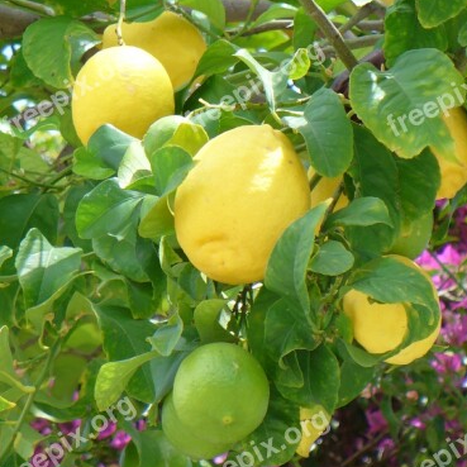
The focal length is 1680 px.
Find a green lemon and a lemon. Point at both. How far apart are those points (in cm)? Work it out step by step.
Green lemon: at (220, 392), depth ≈ 90.3 cm
Lemon: at (239, 203), depth ≈ 91.4 cm
Difference across the image ≈ 10.2 cm
Depth difference = 91.4 - 90.3 = 1.1 cm
Distance = sqrt(difference across the image^2 + depth difference^2) = sqrt(10.2^2 + 1.1^2) = 10.3 cm
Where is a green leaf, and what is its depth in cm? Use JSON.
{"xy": [408, 100], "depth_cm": 92.9}
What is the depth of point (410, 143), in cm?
92.1
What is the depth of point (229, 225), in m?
0.91
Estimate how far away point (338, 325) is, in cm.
98.4
